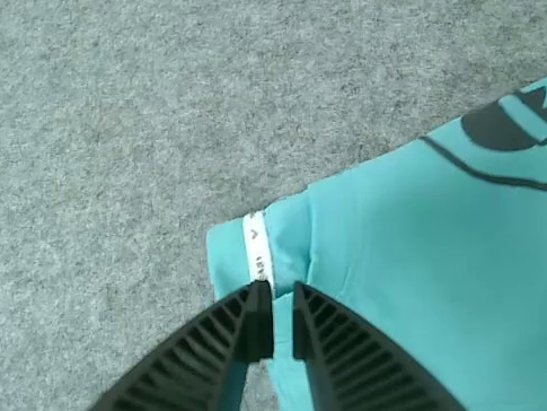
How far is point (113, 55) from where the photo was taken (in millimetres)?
323

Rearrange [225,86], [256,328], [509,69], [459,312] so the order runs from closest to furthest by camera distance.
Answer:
[256,328]
[459,312]
[509,69]
[225,86]

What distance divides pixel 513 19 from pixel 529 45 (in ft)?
0.056

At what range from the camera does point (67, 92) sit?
32.6 centimetres

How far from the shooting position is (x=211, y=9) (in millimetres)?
310

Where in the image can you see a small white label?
(256,250)

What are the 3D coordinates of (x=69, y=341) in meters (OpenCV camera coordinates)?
(-0.109, 0.073, 0.278)

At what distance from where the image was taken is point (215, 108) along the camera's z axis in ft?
0.956

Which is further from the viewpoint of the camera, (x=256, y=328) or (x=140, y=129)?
(x=140, y=129)

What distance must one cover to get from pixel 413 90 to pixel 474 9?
0.054m

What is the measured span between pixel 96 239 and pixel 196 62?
11.7 cm

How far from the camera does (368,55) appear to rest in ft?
0.900

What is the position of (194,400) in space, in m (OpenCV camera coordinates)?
(-0.014, 0.034, 0.091)

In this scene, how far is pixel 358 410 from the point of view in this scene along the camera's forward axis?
8.8 cm

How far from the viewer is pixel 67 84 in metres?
0.328

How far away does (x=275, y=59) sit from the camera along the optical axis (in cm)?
29.0

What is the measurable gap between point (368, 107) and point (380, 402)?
19.9 cm
